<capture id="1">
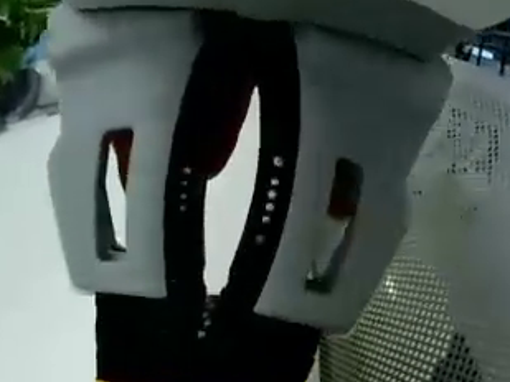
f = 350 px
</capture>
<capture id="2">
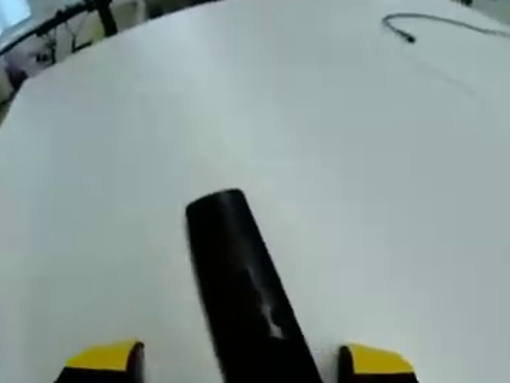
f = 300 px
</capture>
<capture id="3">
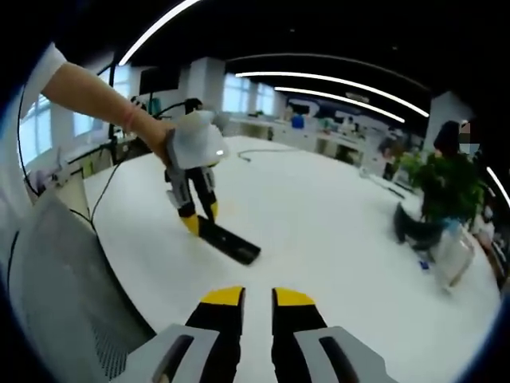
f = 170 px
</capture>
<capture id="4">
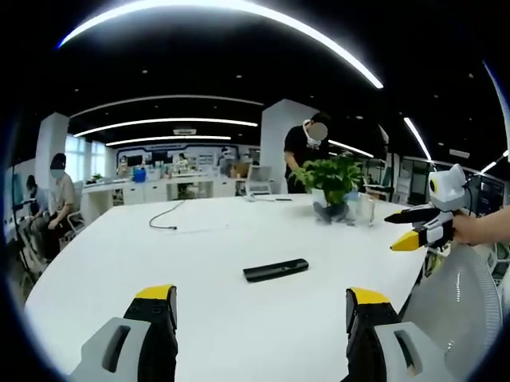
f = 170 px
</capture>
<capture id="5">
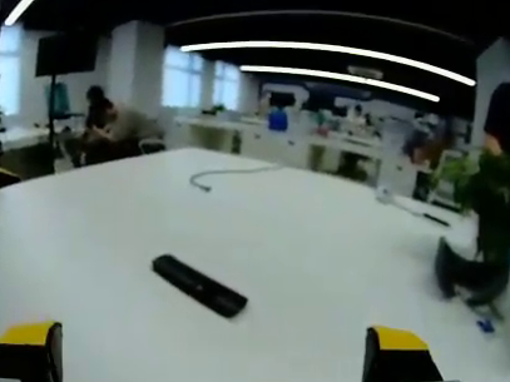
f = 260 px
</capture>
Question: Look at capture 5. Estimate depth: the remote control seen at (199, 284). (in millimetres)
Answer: ~316 millimetres

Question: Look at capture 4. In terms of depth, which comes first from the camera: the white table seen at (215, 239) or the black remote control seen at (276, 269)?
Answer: the black remote control

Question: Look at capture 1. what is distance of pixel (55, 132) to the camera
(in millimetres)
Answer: ~428 millimetres

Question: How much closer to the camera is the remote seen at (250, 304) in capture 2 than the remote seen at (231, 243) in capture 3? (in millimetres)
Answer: 144 millimetres

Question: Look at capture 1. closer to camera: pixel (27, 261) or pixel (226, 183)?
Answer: pixel (27, 261)

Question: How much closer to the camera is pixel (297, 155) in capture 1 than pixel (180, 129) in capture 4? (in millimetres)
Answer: 4882 millimetres

